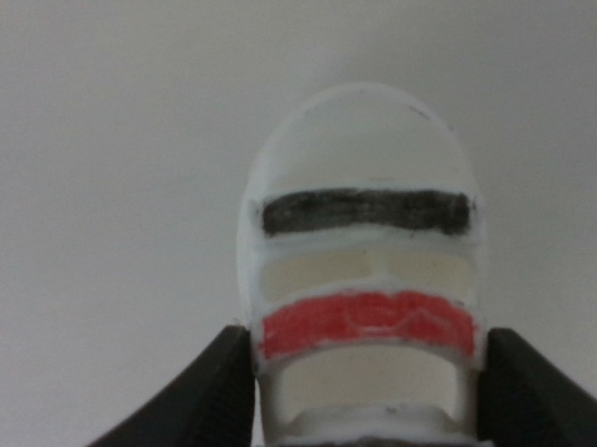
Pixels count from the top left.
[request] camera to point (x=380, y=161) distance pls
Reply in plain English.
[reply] Maybe 10.3 centimeters.
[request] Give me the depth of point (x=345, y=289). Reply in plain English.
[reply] I'd say 9.6 centimeters.
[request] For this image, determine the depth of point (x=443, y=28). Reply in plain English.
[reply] Somewhere near 15.8 centimeters.
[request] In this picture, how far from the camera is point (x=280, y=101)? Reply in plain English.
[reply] Around 15.8 centimeters.
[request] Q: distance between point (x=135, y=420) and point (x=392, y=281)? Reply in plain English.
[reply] Somewhere around 4.5 centimeters.
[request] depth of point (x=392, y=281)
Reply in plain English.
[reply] Its depth is about 9.6 centimeters.
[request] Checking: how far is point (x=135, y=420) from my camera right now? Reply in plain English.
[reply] The camera is 8.2 centimeters from point (x=135, y=420).
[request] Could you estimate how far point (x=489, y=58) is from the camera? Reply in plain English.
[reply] Estimated at 16.0 centimeters.
